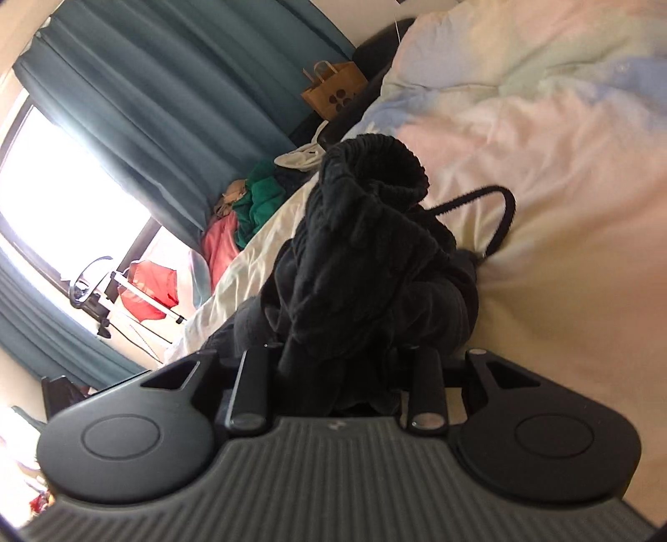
[request] Between the surface at column 475, row 194 and the surface at column 357, row 69, which is nearer the lens?
Options: the surface at column 475, row 194 | the surface at column 357, row 69
[reply] the surface at column 475, row 194
[request] Between the surface at column 225, row 93 and the surface at column 510, row 155, which is nearer the lens?
Options: the surface at column 510, row 155 | the surface at column 225, row 93
[reply] the surface at column 510, row 155
[request] Estimate the distance that separates the surface at column 357, row 69 and the surface at column 510, row 155.
Options: 0.38m | 1.32m | 0.20m | 0.71m
[reply] 1.32m
[request] Distance of the surface at column 256, row 24 from the lens?
Options: 0.76m | 2.72m | 1.44m
[reply] 1.44m
[request] Tell me the distance between the camera and the surface at column 356, row 31.
Options: 1.46m | 2.25m
[reply] 1.46m
[request] What's the spatial distance between the surface at column 475, row 194 and the surface at column 356, row 31?
Options: 2.78m | 4.47m | 1.73m
[reply] 1.73m
[request] distance from the surface at column 104, row 371 to the surface at column 256, row 24?
Options: 2.43m | 1.67m
[reply] 2.43m
[request] depth of the surface at column 104, row 371
Options: 1.55m | 2.19m | 4.35m | 3.09m
[reply] 1.55m
